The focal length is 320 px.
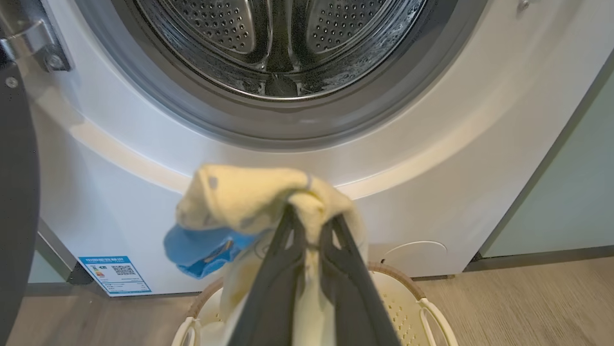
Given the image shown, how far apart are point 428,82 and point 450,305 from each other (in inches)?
16.13

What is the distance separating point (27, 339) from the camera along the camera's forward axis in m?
0.499

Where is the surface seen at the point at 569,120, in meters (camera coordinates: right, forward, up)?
(0.277, 0.317, 0.055)

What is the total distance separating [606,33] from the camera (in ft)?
0.825

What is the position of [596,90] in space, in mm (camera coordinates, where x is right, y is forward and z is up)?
(285, 292, 81)

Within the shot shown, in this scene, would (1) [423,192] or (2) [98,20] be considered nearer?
(2) [98,20]

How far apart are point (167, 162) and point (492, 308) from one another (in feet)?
1.824

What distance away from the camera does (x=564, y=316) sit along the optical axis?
522mm

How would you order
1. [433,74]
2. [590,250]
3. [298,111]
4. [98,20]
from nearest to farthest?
[98,20] < [433,74] < [298,111] < [590,250]

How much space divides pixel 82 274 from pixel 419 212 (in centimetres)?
51.5

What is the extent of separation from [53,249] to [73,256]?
29 mm

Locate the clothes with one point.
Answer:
[255, 195]

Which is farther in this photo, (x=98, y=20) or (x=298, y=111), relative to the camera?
(x=298, y=111)

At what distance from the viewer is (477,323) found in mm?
509

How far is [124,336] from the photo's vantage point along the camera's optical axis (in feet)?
1.642

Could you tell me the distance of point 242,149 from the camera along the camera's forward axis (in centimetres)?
33.8

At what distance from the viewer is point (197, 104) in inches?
11.76

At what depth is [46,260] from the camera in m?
0.439

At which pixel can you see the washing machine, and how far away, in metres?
(116, 153), 0.315 metres
